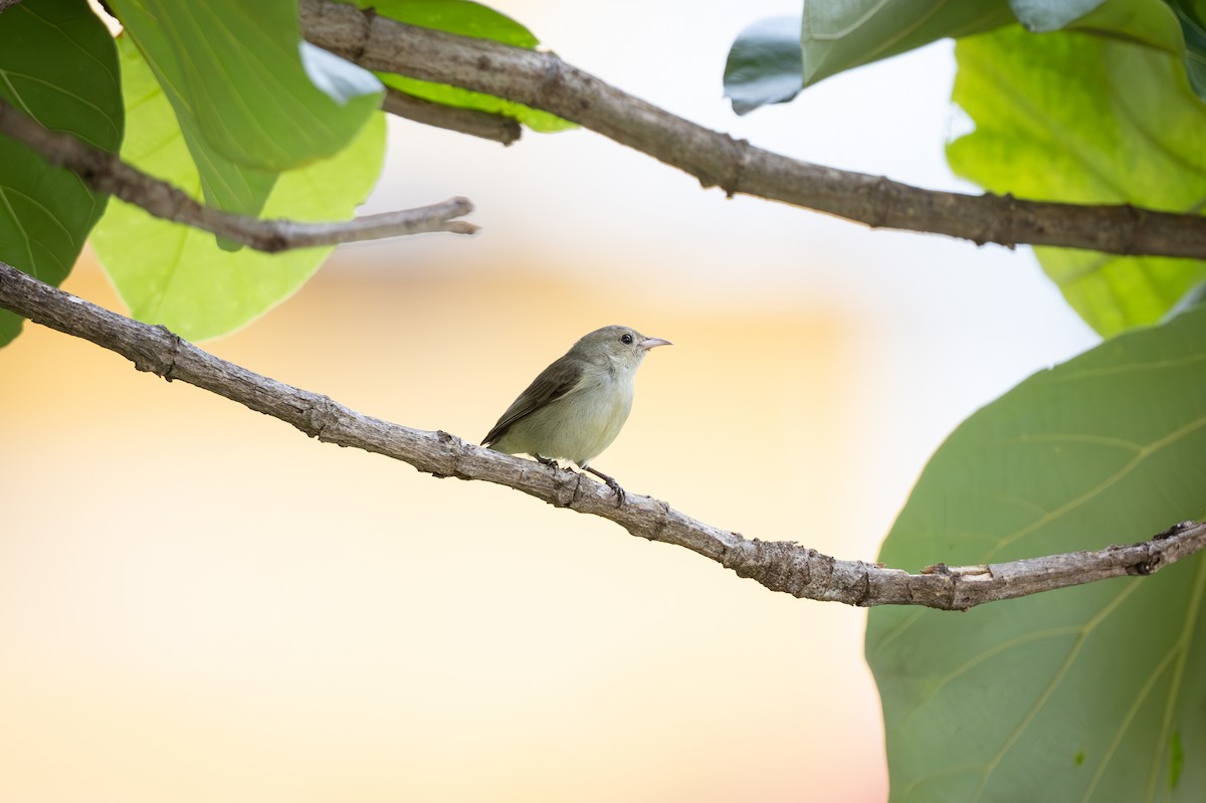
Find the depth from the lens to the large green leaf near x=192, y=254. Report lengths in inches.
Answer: 22.6 in
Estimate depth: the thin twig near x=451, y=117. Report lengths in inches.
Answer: 21.2 in
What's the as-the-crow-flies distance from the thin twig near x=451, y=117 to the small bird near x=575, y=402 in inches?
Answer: 8.7 in
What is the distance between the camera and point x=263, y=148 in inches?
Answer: 17.1 in
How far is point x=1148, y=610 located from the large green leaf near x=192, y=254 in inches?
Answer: 13.4 in
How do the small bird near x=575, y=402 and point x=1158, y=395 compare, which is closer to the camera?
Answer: point x=1158, y=395
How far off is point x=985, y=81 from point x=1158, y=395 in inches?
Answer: 5.8 in
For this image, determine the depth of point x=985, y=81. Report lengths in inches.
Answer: 24.8 in
